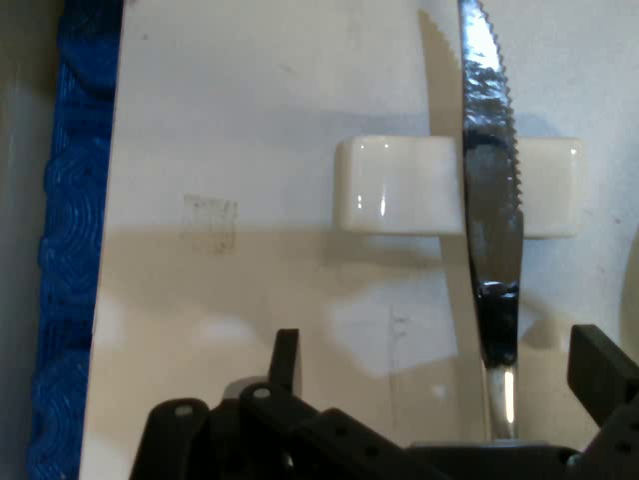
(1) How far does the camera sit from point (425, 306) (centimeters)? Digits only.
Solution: 21.3
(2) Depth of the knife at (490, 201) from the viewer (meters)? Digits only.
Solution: 0.191
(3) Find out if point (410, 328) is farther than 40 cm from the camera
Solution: no
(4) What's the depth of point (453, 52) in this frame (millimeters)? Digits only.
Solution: 207
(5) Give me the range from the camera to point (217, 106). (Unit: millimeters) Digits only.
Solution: 214
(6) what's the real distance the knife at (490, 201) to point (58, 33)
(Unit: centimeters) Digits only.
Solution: 37.5
